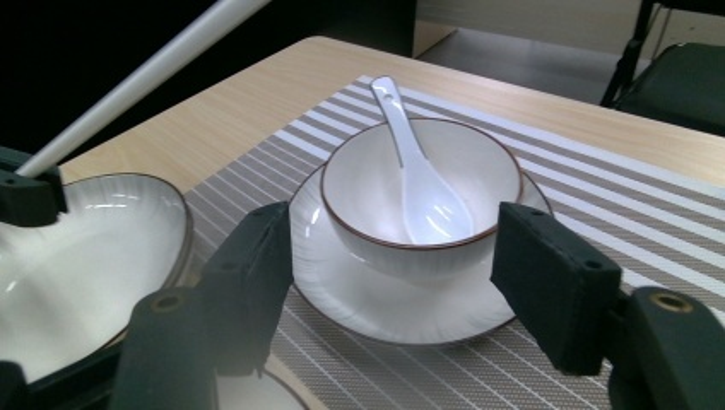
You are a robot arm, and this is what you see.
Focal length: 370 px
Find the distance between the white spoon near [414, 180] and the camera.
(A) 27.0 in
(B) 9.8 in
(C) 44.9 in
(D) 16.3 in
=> (B) 9.8 in
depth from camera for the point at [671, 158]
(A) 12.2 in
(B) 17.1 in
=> (A) 12.2 in
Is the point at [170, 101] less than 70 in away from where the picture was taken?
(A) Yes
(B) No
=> (A) Yes
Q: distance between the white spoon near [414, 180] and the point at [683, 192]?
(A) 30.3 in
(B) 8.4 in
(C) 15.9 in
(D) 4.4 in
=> (B) 8.4 in
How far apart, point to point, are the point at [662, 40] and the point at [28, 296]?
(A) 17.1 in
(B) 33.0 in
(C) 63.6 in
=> (C) 63.6 in
